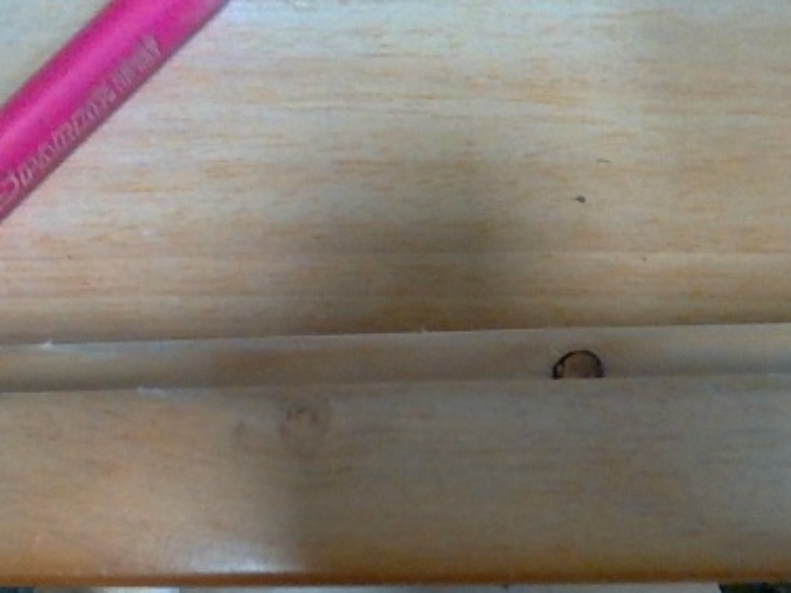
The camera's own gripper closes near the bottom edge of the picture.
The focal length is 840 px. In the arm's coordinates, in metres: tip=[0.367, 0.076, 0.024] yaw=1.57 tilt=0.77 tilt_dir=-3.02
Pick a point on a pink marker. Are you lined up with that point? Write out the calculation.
Pink marker: pixel (15, 138)
Going straight down, the gripper lands at: (356, 570)
Offset right in the image: about -0.061 m
Offset up in the image: about 0.075 m
Image right, in the arm's axes = (cos(yaw), sin(yaw)) = (cos(1.57), sin(1.57)) = (0.001, 1.000)
Image up, in the arm's axes = (-sin(yaw), cos(yaw)) = (-1.000, 0.001)
Move = offset right * image right + offset up * image up = -0.061 * (0.001, 1.000) + 0.075 * (-1.000, 0.001) = (-0.075, -0.061) m
New position = tip + move = (0.367, 0.076) + (-0.075, -0.061) = (0.292, 0.015) m
Distance to move = sqrt((-0.075)^2 + (-0.061)^2) = 0.097 m
Lined up (within 0.02 m)? 0.097 >= 0.02, so no
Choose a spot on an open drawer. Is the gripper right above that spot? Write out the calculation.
Open drawer: pixel (290, 477)
Going straight down, the gripper lands at: (356, 570)
Offset right in the image: about -0.004 m
Offset up in the image: about 0.007 m
Image right, in the arm's axes = (cos(yaw), sin(yaw)) = (cos(1.57), sin(1.57)) = (0.001, 1.000)
Image up, in the arm's axes = (-sin(yaw), cos(yaw)) = (-1.000, 0.001)
Move = offset right * image right + offset up * image up = -0.004 * (0.001, 1.000) + 0.007 * (-1.000, 0.001) = (-0.007, -0.004) m
New position = tip + move = (0.367, 0.076) + (-0.007, -0.004) = (0.360, 0.072) m
Distance to move = sqrt((-0.007)^2 + (-0.004)^2) = 0.008 m
Lined up (within 0.02 m)? 0.008 < 0.02, so yes
